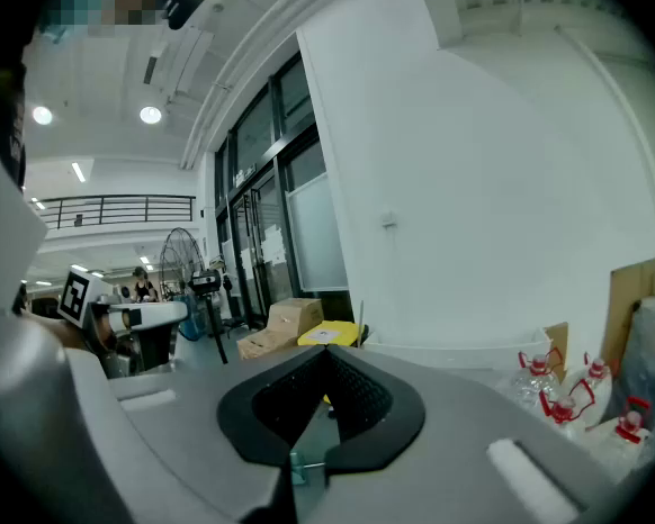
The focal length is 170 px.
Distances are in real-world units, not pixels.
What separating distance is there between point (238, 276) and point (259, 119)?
293.6 cm

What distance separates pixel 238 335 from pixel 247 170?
2.87 m

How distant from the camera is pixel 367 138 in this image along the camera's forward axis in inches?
40.16

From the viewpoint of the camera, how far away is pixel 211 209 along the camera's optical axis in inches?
140.23

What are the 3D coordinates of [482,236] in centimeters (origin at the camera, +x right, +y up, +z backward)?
(81.0, 13.5, -70.7)

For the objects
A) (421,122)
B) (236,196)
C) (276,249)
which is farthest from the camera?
(236,196)

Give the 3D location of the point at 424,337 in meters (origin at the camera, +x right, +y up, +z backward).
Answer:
(0.615, -0.480, -0.937)

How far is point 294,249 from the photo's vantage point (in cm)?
205.0

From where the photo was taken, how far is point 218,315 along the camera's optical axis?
304.7 cm

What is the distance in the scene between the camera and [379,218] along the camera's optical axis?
1054 millimetres

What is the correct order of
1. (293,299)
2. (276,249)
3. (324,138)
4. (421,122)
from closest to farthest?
(421,122) < (324,138) < (293,299) < (276,249)

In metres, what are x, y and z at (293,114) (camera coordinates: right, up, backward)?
(-0.490, 2.112, -1.964)

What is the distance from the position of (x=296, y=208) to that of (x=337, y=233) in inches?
26.65

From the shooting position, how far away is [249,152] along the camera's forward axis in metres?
2.70

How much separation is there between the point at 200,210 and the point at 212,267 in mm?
1725

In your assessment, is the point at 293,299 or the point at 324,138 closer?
the point at 324,138

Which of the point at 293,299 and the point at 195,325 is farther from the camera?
the point at 195,325

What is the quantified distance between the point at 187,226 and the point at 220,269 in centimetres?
219.1

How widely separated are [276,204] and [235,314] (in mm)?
2602

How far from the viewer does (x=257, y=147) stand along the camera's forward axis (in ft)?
8.23

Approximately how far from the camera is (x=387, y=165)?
3.188 ft

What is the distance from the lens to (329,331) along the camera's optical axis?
3.689 feet
